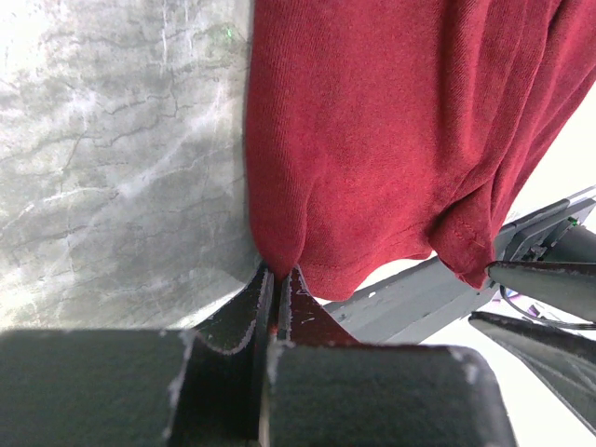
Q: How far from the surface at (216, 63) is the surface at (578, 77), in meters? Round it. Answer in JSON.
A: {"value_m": 0.20}
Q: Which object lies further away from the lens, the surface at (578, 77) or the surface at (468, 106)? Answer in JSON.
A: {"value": "surface at (578, 77)"}
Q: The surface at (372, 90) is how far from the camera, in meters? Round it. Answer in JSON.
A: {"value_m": 0.12}
